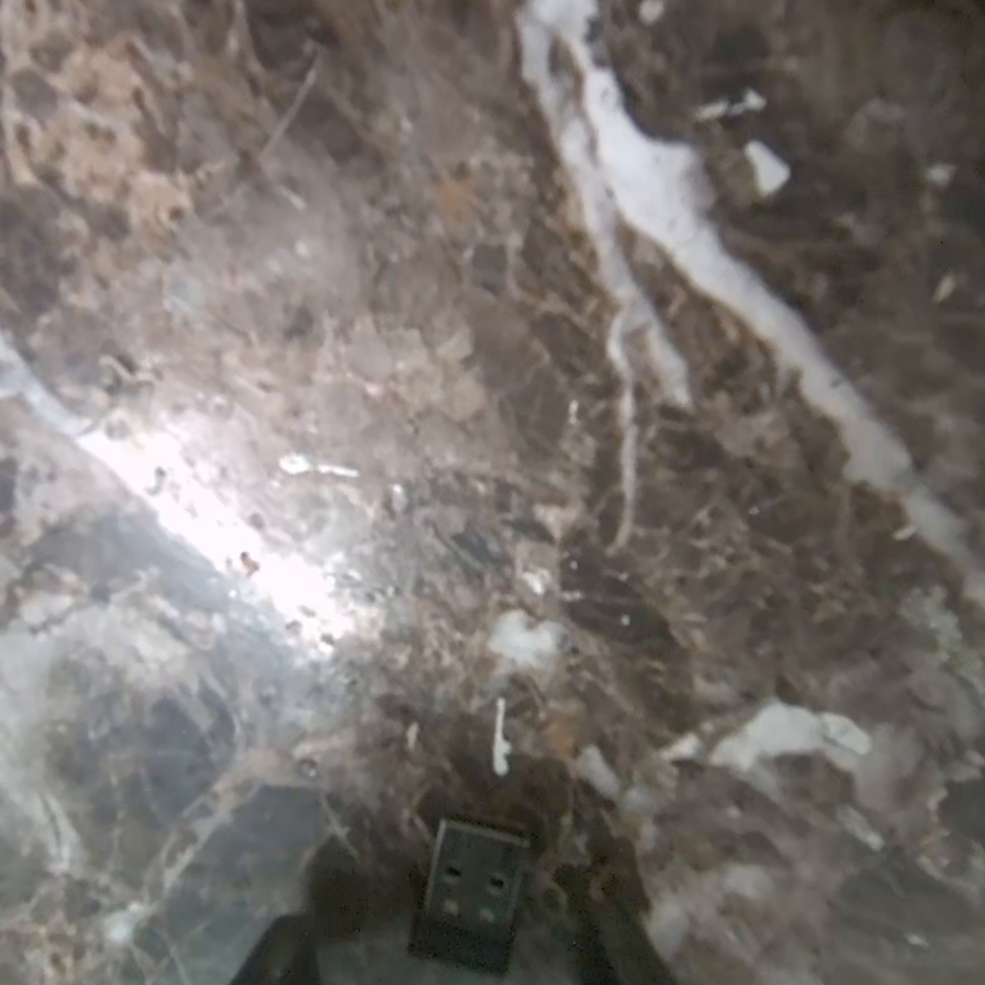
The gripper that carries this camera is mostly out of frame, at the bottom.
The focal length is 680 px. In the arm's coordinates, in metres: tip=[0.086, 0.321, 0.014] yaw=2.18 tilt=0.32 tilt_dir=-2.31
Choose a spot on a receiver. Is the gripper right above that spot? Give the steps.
Receiver: pixel (469, 894)
Going straight down, the gripper lands at: (454, 947)
Error right in the picture ≈ 0.002 m
Error up in the picture ≈ 0.008 m
Picture right, in the arm's axes = (cos(yaw), sin(yaw)) = (cos(2.18), sin(2.18)) = (-0.572, 0.820)
Picture up, in the arm's axes = (-sin(yaw), cos(yaw)) = (-0.820, -0.572)
Move = error right × picture right + error up × picture up = 0.002 × (-0.572, 0.820) + 0.008 × (-0.820, -0.572) = (-0.008, -0.003) m
New position = tip + move = (0.086, 0.321) + (-0.008, -0.003) = (0.078, 0.318) m
Length of the move = √((-0.008)² + (-0.003)²) = 0.009 m
Lined up (within 0.02 m)? 0.009 < 0.02, so yes
